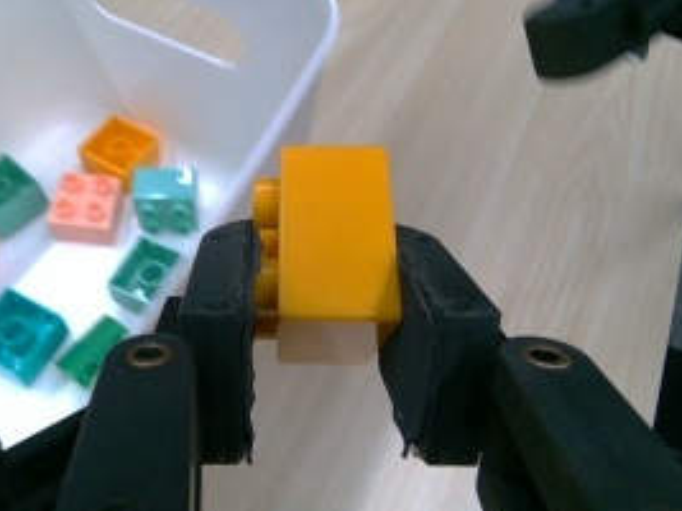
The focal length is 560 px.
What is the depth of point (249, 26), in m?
0.229
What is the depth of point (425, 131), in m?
0.358
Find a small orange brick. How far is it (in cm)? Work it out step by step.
Pixel: (85, 210)
Edges: (81, 242), (89, 176)
Apparent span = sqrt((89 - 81)**2 + (242 - 176)**2) = 66 px
Real span ~ 3.5 cm
Depth = focal length * real span / apparent span = 560 * 3.5 / 66 = 29.7 cm
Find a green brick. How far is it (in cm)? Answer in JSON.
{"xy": [1, 187], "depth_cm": 29.1}
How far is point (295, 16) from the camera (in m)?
0.210
